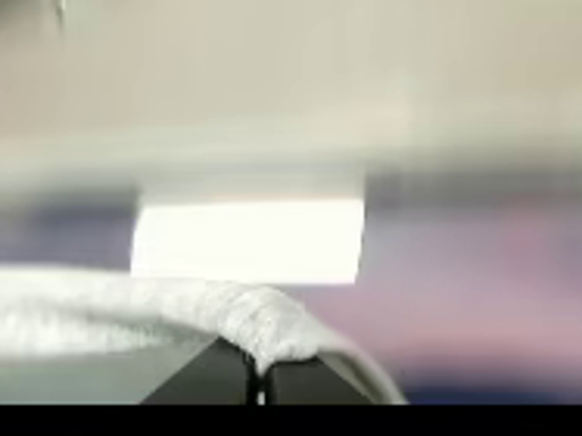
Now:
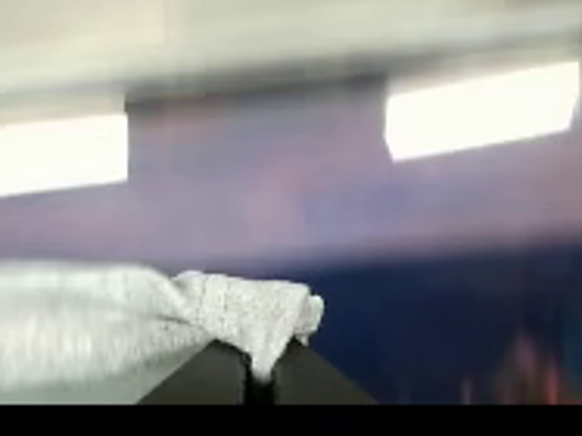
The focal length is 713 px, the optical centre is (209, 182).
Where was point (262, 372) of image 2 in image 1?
moved
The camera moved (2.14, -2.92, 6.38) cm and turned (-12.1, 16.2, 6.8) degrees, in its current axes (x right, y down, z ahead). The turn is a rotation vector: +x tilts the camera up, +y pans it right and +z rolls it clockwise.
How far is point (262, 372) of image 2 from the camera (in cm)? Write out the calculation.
In image 1: it moved, so can't triangulate
Estimated depth ~ 16.7 cm
